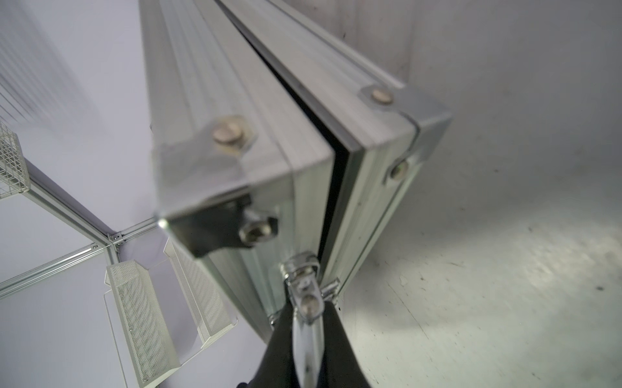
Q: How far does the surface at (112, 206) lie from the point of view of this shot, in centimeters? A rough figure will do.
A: 72 centimeters
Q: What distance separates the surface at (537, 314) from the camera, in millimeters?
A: 95 millimeters
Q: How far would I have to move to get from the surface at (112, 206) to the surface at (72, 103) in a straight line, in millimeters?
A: 357 millimeters
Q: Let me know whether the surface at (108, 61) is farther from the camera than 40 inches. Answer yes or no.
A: no
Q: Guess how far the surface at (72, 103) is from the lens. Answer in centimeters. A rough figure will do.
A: 48 centimeters
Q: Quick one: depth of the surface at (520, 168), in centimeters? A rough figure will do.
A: 8 centimeters
